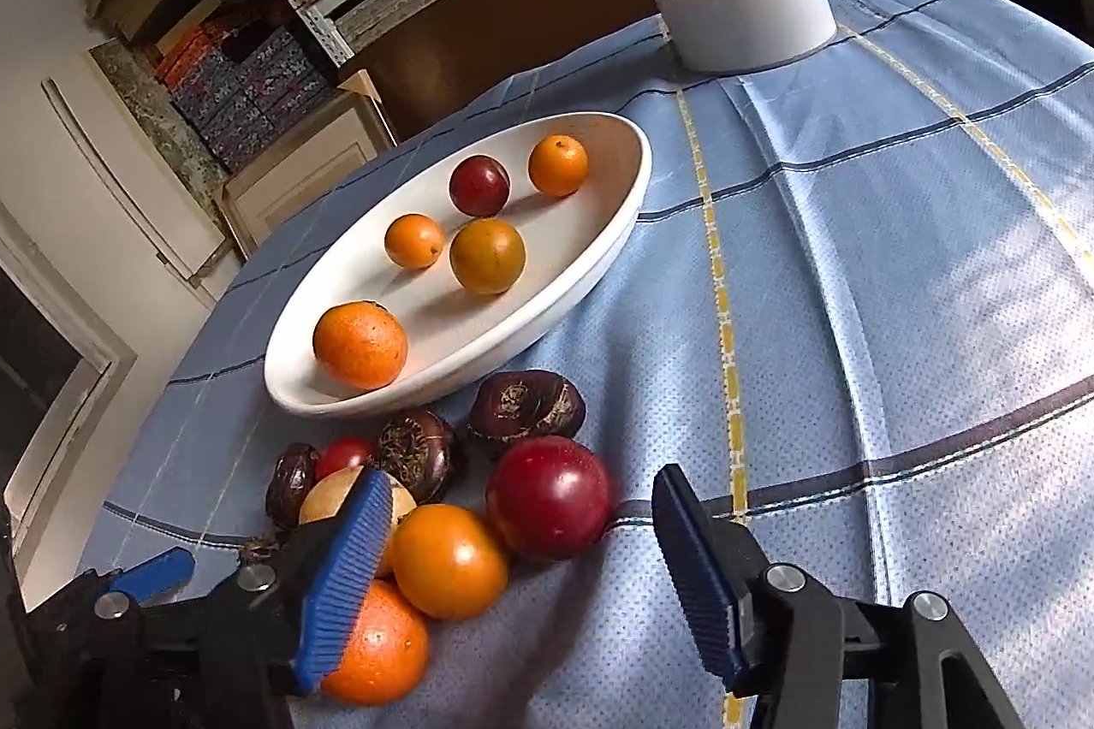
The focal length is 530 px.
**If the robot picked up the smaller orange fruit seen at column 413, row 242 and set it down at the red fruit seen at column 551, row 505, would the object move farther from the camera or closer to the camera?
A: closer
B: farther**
A

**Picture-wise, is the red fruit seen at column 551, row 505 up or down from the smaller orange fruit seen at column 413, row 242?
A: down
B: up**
A

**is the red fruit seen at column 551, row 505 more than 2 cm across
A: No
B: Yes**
B

